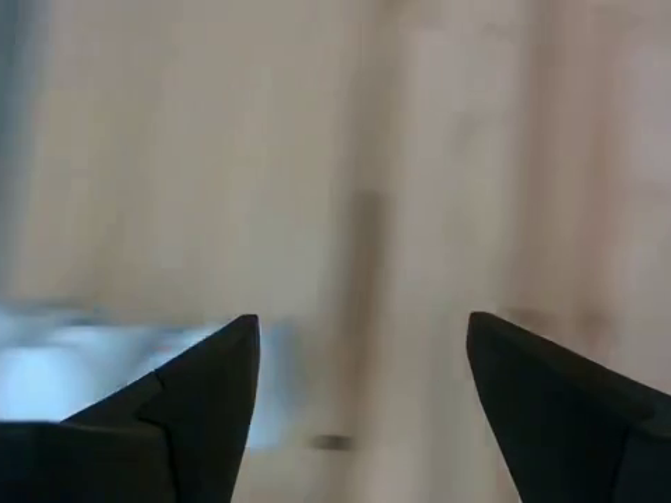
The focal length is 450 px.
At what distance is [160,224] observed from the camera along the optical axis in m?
0.274

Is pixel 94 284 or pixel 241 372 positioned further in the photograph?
pixel 94 284

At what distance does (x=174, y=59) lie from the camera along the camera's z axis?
0.311m

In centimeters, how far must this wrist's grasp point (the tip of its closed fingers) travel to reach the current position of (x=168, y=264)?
19.3

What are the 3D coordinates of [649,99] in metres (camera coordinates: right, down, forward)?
(0.253, -0.122, 0.371)

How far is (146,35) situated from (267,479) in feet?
1.168

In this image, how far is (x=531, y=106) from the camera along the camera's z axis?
0.381 m

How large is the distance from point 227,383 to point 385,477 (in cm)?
32.8

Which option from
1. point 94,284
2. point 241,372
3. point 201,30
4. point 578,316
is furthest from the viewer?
point 578,316

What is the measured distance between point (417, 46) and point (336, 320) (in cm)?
24.8

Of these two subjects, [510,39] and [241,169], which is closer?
[241,169]

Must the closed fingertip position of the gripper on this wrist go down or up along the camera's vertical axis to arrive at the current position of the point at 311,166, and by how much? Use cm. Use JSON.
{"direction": "up", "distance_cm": 8.1}

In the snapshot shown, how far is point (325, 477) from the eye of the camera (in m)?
0.367

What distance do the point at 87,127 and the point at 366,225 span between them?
220 mm

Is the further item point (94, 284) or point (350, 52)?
point (350, 52)

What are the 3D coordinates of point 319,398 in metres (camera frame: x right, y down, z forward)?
(-0.014, 0.123, 0.375)

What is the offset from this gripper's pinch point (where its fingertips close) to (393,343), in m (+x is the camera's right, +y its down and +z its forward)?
(0.041, 0.055, 0.263)

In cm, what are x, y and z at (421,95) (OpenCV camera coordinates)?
(7.4, -13.4, 39.4)

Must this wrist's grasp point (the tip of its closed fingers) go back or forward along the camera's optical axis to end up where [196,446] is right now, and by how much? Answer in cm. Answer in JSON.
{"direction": "back", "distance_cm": 4.2}

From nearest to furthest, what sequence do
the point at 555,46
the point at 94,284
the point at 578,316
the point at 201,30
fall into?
the point at 94,284 → the point at 201,30 → the point at 578,316 → the point at 555,46

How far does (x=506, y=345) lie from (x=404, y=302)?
291mm

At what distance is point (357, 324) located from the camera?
37.8 cm

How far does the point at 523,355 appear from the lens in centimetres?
8.2

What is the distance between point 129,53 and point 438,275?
0.932 ft

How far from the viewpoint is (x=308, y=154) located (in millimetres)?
327

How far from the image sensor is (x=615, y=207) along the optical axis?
0.364 meters

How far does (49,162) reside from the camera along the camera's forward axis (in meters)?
0.285
